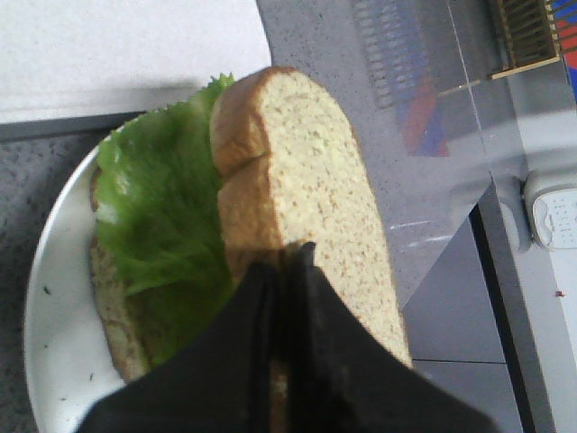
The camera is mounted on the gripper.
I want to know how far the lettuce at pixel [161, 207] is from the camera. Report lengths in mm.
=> 161
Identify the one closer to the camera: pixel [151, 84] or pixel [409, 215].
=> pixel [151, 84]
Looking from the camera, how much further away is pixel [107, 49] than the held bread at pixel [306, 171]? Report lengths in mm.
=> 52
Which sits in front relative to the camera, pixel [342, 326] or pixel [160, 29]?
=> pixel [342, 326]
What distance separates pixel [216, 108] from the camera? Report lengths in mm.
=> 136
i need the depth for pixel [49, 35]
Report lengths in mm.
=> 172
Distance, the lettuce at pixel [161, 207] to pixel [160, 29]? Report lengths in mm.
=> 108
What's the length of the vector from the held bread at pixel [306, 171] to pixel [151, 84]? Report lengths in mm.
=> 109
